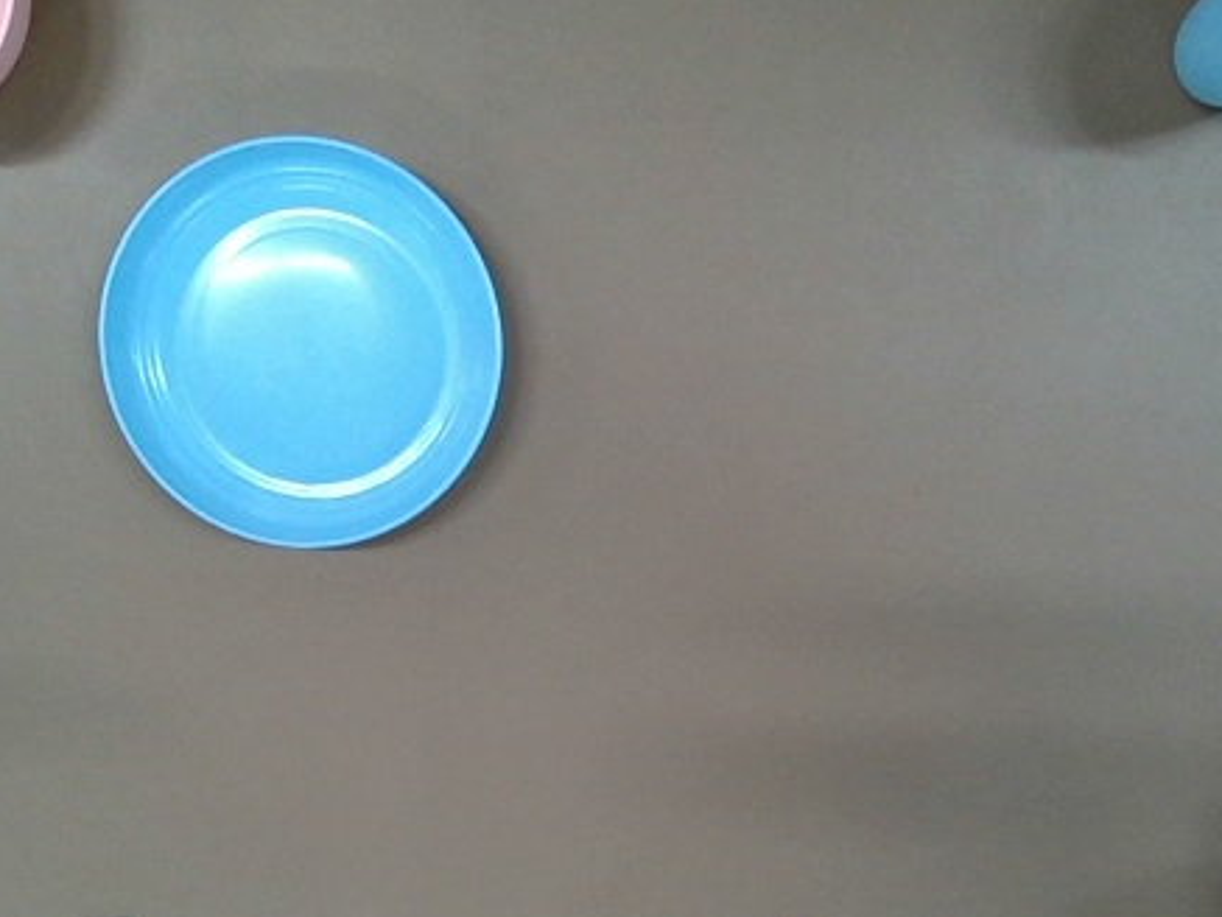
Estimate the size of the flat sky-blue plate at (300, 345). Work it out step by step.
Physical size ≈ 20.1 cm
Edge pixels: (154, 195), (449, 489)
Apparent size = √((449 - 154)² + (489 - 195)²) = 416 px
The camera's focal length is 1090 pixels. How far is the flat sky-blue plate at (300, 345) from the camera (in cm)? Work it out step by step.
Depth = focal length × physical size / apparent size = 1090 × 20.1 / 416 = 52.7 cm
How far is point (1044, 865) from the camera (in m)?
0.59
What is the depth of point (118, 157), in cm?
53.5
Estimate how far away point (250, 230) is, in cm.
53.5
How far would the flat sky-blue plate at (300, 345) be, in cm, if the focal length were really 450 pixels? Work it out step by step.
Depth = focal length × physical size / apparent size = 450 × 20.1 / 416 = 21.7 cm
